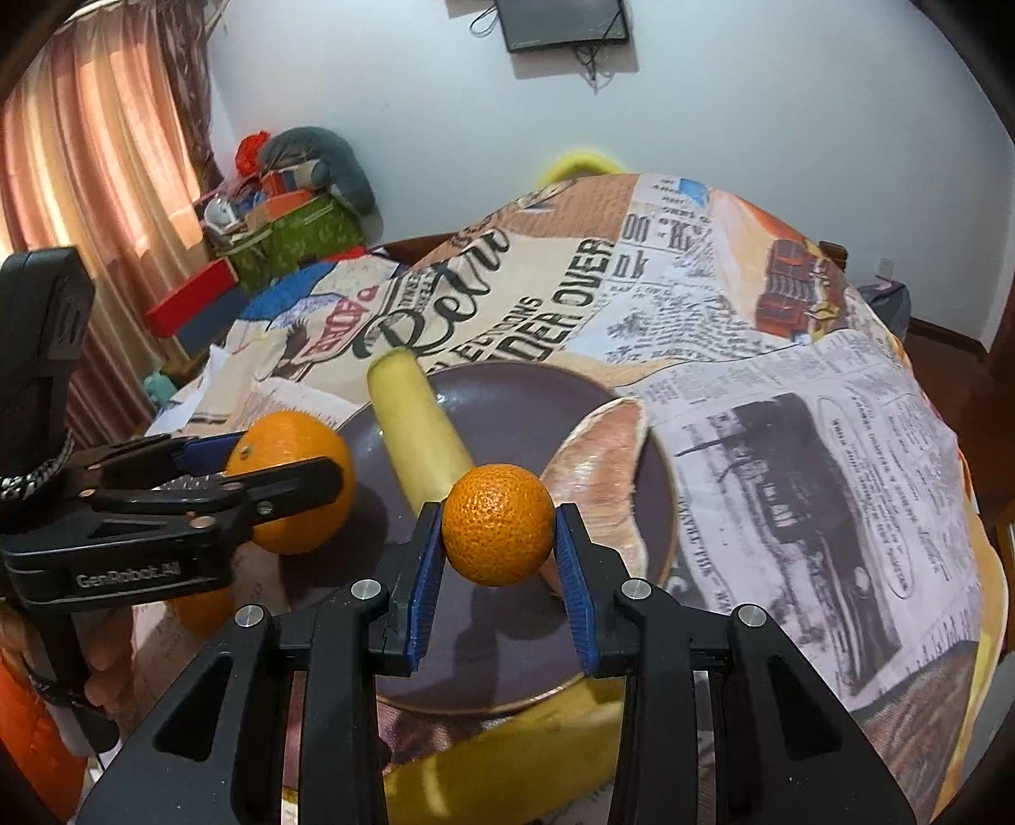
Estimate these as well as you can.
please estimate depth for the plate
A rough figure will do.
about 13 cm
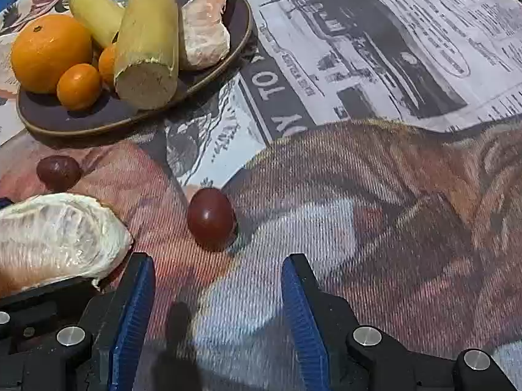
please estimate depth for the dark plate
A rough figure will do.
about 26 cm
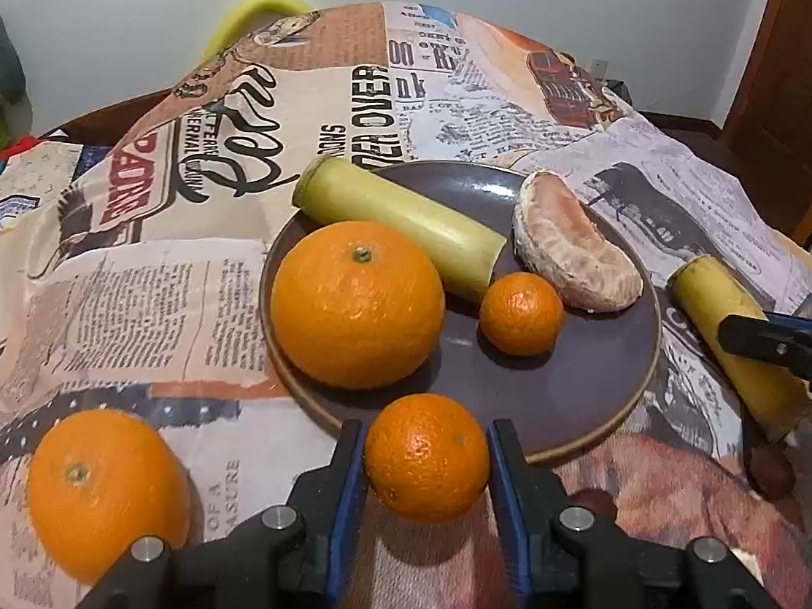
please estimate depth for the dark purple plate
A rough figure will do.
about 18 cm
